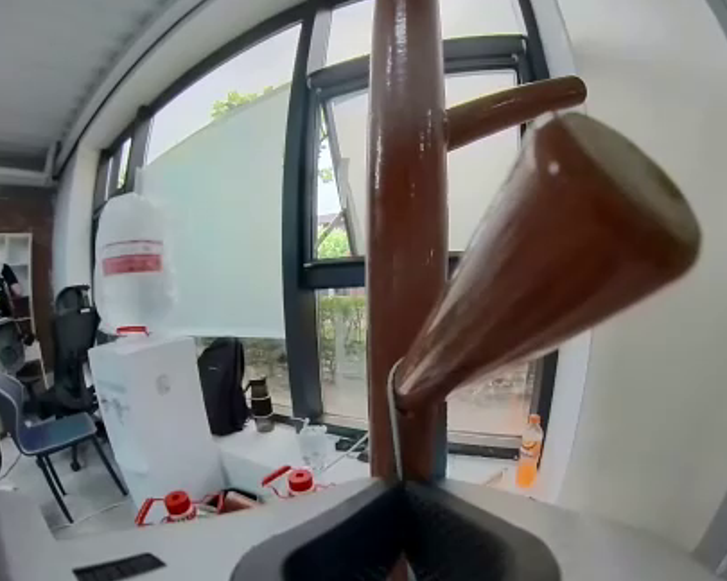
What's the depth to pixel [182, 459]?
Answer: about 0.800 m
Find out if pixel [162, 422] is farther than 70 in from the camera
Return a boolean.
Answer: false
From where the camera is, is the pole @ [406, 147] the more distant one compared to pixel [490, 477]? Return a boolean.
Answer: false
